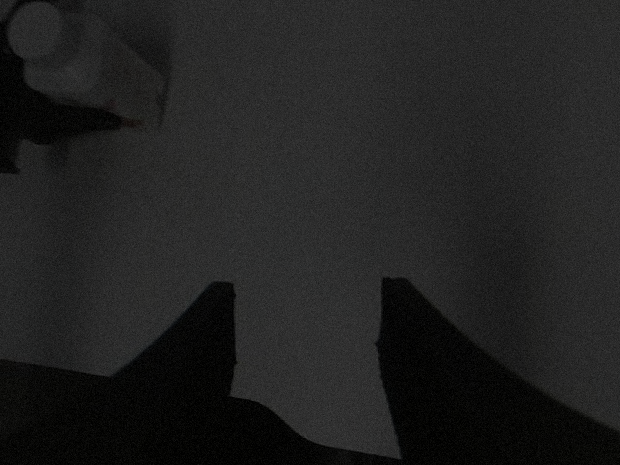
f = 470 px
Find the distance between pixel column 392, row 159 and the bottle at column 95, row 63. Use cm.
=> 22.5 cm.
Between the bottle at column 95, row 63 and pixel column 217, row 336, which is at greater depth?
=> The bottle at column 95, row 63.
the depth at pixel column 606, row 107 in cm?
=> 35.4 cm.
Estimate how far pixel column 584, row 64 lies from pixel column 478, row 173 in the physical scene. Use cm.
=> 11.1 cm.
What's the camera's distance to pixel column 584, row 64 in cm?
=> 35.9 cm.
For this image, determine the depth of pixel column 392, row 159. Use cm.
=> 37.8 cm.
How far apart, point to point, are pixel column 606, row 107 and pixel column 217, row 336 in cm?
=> 36.3 cm.
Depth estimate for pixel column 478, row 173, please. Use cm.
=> 36.6 cm.
